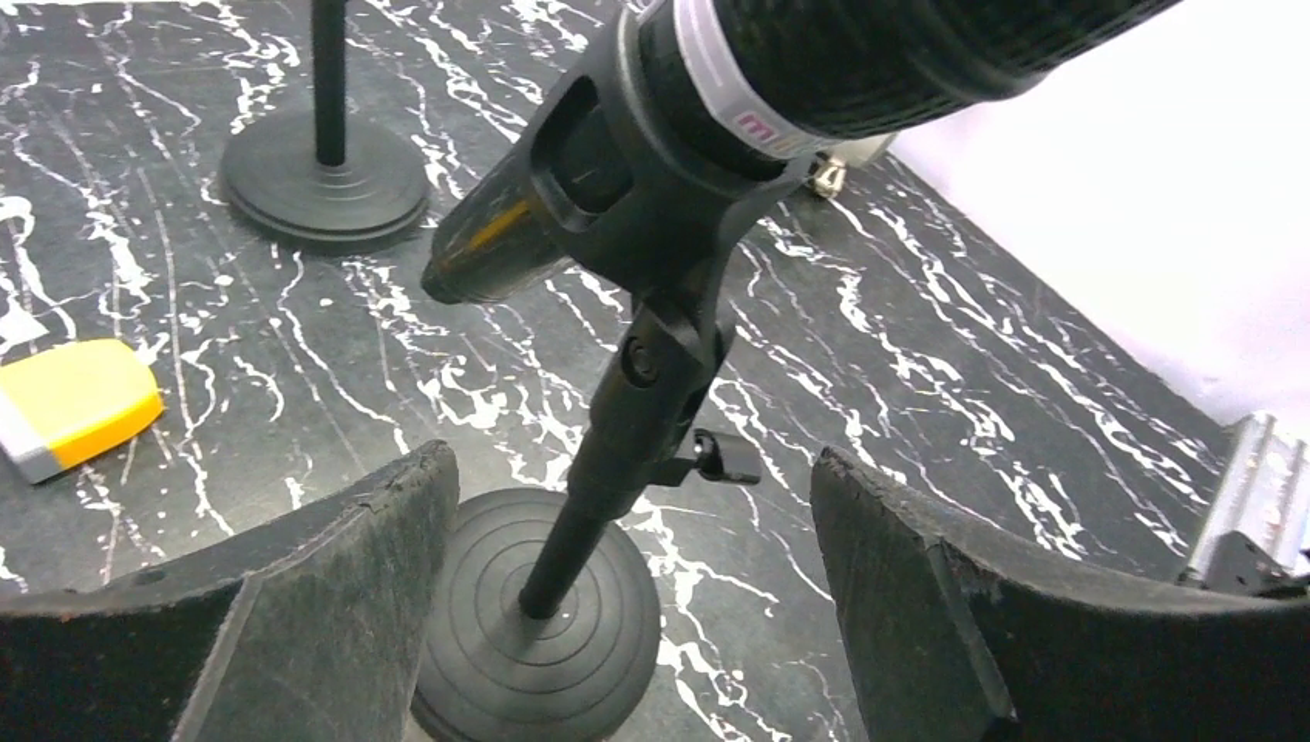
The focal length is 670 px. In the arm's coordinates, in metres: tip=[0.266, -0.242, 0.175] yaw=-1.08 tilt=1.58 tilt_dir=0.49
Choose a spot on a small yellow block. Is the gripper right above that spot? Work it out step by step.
Small yellow block: at (79, 393)
Where the gripper would land: (632, 457)
Offset right in the picture: about -0.182 m
Offset up in the picture: about 0.078 m
Picture right, in the arm's axes = (cos(yaw), sin(yaw)) = (cos(-1.08), sin(-1.08)) = (0.471, -0.882)
Picture up, in the arm's axes = (-sin(yaw), cos(yaw)) = (0.882, 0.471)
Move = offset right * picture right + offset up * picture up = -0.182 * (0.471, -0.882) + 0.078 * (0.882, 0.471) = (-0.017, 0.197) m
New position = tip + move = (0.266, -0.242) + (-0.017, 0.197) = (0.249, -0.045) m
Length of the move = sqrt((-0.017)^2 + 0.197^2) = 0.198 m
Lined up (within 0.02 m)? 0.198 >= 0.02, so no
